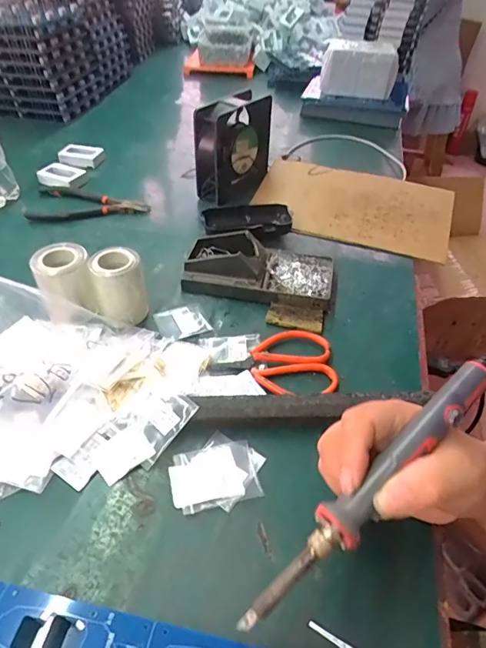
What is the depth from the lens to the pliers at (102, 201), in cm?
60.5
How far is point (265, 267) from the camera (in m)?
0.468
